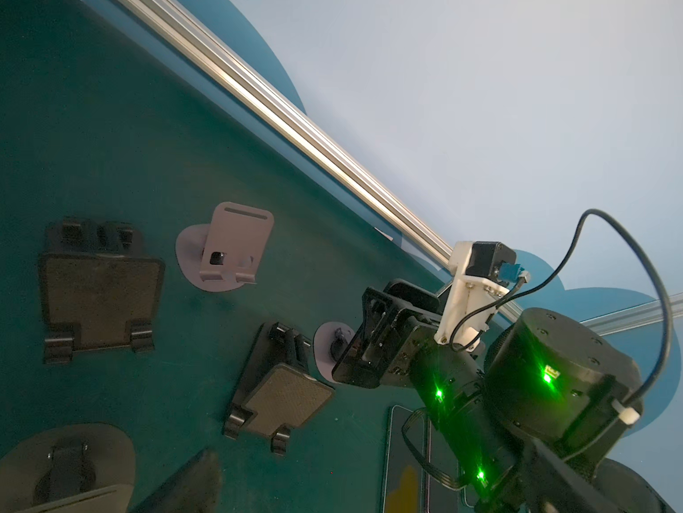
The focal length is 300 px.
camera range to the spot at (x=205, y=12) ... 395 mm
camera-to-spot at (x=419, y=486) distance ... 403 mm
the spot at (x=577, y=441) camera depth ... 136 mm
foreground pick, the spot at (x=522, y=244) vs the spot at (x=484, y=82) ... the spot at (x=484, y=82)
camera-to-spot at (x=322, y=76) distance ... 422 mm
distance camera to the spot at (x=251, y=359) ... 343 mm
spatial distance the spot at (x=322, y=76) to the spot at (x=522, y=244) ... 457 mm
